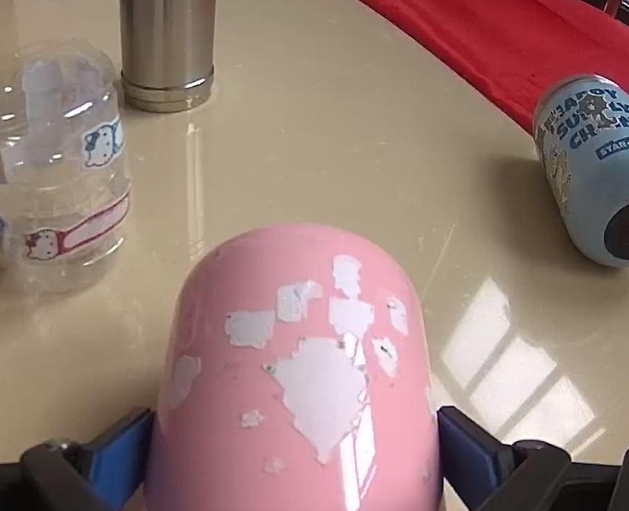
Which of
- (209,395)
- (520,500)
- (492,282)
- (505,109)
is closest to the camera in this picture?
(520,500)

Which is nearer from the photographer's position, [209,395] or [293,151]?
[209,395]

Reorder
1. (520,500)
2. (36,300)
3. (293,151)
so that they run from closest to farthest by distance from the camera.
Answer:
(520,500) < (36,300) < (293,151)

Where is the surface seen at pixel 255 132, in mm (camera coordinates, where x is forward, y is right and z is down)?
(331, -37, -78)

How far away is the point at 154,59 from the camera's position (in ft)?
1.005

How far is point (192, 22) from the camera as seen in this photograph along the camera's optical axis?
0.297 m

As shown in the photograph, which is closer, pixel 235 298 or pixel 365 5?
pixel 235 298

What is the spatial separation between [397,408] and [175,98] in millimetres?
279

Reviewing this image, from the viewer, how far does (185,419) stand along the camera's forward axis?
0.343 ft

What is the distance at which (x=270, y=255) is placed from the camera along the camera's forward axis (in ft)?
0.429

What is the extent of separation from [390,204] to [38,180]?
0.192 meters

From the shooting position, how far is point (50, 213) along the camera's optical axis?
183 mm

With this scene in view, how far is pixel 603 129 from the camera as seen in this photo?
0.265 metres

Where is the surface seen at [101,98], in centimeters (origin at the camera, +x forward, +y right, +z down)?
(17.7, -7.7, -5.9)

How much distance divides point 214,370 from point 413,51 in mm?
434

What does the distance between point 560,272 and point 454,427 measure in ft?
0.668

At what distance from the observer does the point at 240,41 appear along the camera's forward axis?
0.430 m

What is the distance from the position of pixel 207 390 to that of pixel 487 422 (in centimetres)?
14.7

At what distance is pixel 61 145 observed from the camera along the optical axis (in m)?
0.170

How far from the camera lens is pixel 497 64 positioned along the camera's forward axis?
1.524ft

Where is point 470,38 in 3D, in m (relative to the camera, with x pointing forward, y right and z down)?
(0.499, 0.161, -0.225)

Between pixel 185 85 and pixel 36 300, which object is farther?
pixel 185 85

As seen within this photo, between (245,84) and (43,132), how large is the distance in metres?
0.231
